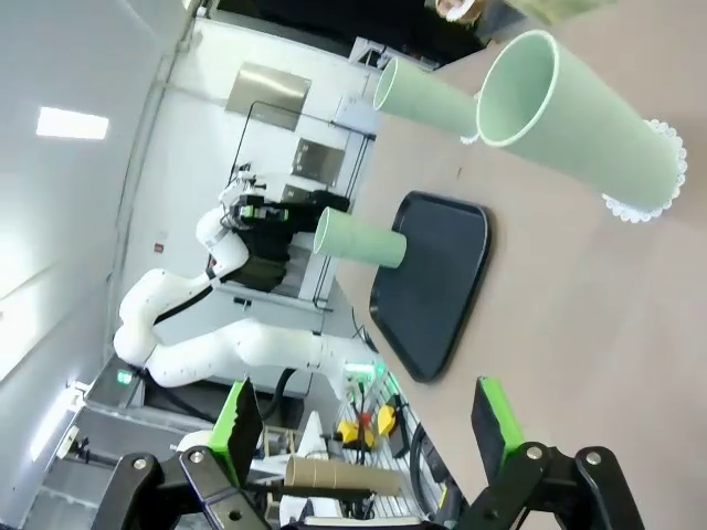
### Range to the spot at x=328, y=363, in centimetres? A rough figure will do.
The spot at x=328, y=363 sits about 105 cm away.

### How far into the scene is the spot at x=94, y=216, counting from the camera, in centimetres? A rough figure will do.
Depth: 296 cm.

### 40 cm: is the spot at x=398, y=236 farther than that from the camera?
Yes

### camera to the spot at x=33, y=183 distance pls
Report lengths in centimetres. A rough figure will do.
189 cm.

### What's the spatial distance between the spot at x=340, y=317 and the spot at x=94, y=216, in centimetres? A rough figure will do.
About 260 cm.

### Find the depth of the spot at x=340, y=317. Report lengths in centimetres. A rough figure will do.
Depth: 410 cm.

